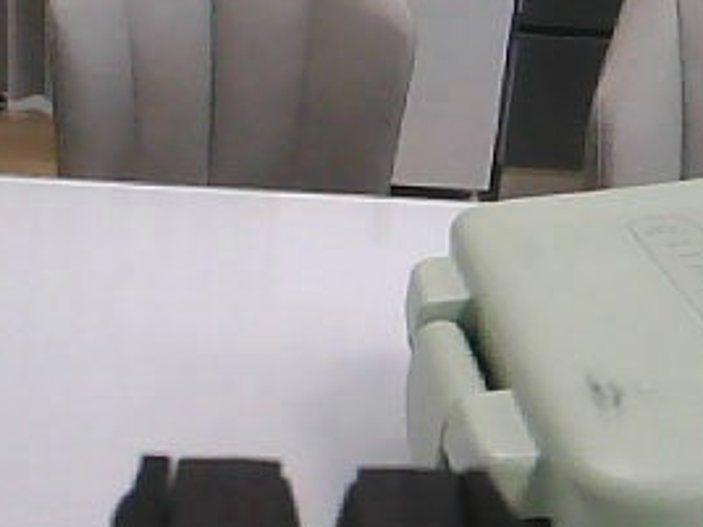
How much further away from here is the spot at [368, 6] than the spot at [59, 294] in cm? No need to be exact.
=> by 99 centimetres
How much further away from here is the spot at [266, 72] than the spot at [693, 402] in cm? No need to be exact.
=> by 136 centimetres
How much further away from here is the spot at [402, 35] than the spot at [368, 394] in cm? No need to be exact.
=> by 107 centimetres
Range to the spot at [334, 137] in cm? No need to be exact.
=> It's roughly 175 centimetres from the lens.
